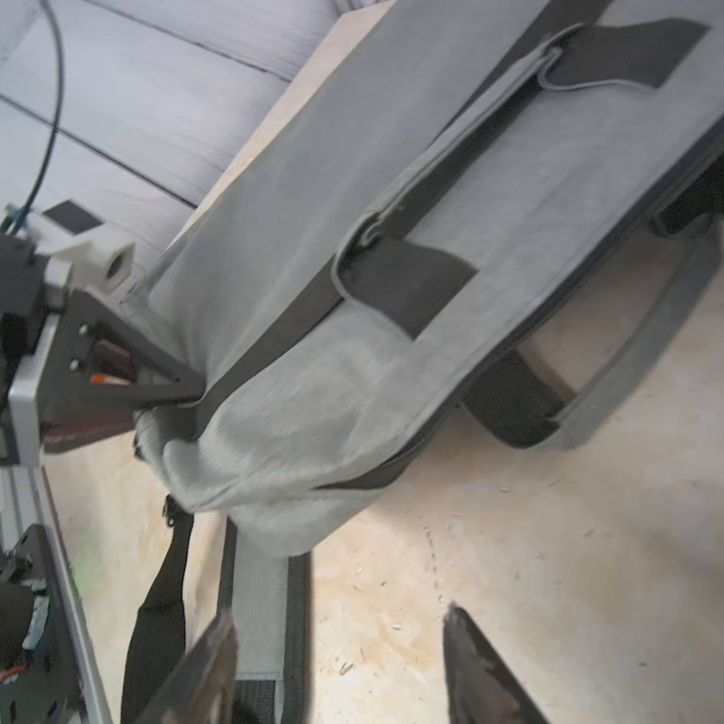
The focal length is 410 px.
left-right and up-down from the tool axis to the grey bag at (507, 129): 0.068 meters to the right, 0.099 meters up
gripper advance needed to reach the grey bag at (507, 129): 0.134 meters
